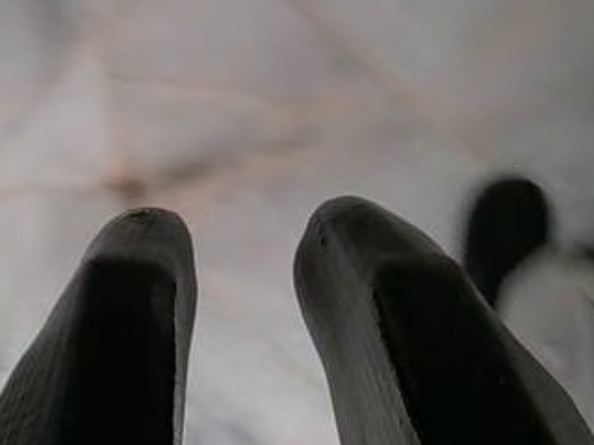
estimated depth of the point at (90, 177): 68 centimetres
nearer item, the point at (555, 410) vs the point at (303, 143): the point at (555, 410)
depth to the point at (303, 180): 65 centimetres
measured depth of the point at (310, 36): 65 centimetres
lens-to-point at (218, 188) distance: 66 centimetres
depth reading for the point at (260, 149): 65 centimetres
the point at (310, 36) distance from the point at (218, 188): 15 centimetres
